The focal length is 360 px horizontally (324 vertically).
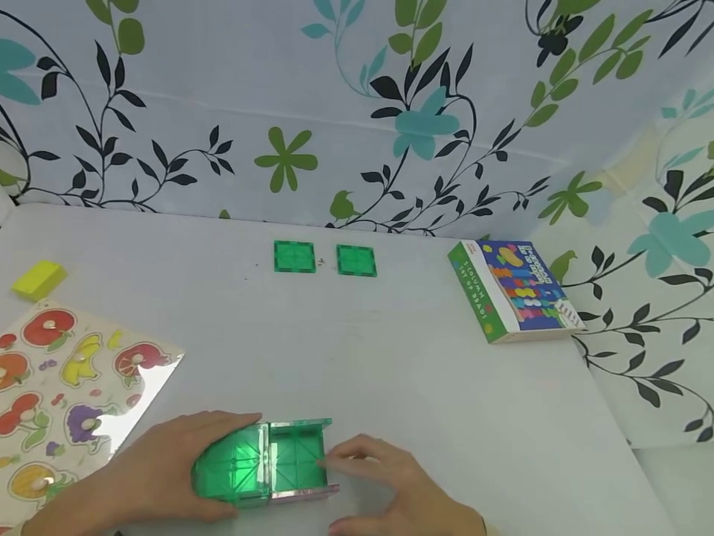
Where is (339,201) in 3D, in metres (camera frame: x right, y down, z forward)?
(-0.035, -0.140, 0.677)

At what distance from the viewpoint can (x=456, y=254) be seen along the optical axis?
0.74 metres

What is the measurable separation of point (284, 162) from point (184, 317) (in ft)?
1.03

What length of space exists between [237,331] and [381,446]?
0.28m

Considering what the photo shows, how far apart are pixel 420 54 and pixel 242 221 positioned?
16.48 inches

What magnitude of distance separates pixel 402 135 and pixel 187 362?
1.644ft

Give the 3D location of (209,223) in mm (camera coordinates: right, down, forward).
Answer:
(-278, -94, 656)

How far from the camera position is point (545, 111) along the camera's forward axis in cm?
57.0

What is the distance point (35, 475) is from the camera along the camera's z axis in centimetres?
36.3

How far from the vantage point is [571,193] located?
0.75 m

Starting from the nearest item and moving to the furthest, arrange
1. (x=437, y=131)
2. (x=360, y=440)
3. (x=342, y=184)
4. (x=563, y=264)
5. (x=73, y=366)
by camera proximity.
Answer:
(x=360, y=440)
(x=73, y=366)
(x=437, y=131)
(x=342, y=184)
(x=563, y=264)

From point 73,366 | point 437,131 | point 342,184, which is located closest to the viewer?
point 73,366

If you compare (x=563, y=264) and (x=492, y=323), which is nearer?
(x=492, y=323)

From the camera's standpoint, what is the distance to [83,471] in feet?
1.24

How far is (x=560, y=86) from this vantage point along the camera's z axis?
540 millimetres

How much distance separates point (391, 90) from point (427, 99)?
5.9cm

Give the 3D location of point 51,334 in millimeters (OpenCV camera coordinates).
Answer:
(-413, 99, 453)

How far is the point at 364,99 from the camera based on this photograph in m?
0.51

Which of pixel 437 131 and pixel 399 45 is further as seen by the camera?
pixel 437 131

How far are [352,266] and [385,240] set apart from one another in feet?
0.39

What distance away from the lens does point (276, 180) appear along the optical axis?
1.986ft

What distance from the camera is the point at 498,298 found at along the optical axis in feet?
2.17

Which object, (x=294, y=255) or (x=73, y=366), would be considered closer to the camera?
(x=73, y=366)
